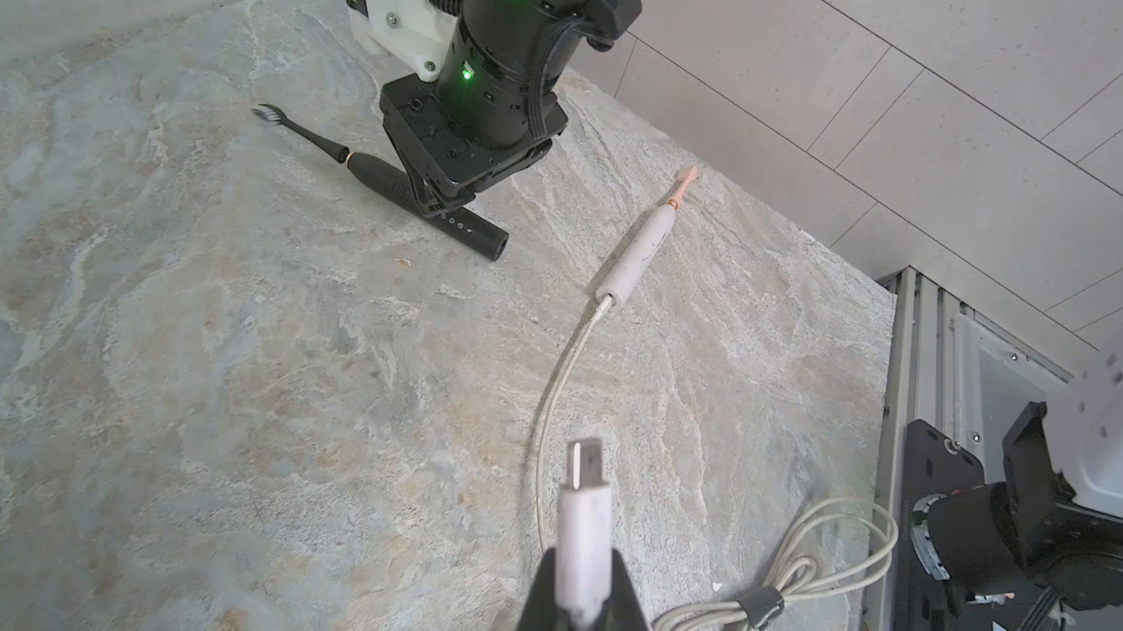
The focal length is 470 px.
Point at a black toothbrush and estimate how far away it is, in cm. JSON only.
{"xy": [467, 226], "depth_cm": 35.7}
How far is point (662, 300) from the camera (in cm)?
40.9
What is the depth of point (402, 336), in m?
0.317
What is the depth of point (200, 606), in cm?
21.8
